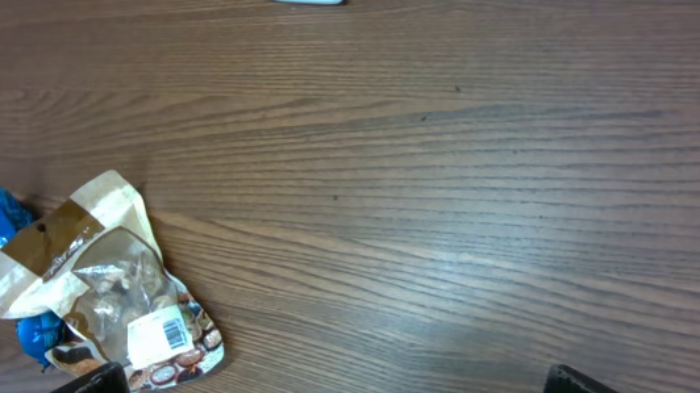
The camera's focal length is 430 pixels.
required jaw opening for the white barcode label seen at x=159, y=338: 5 centimeters
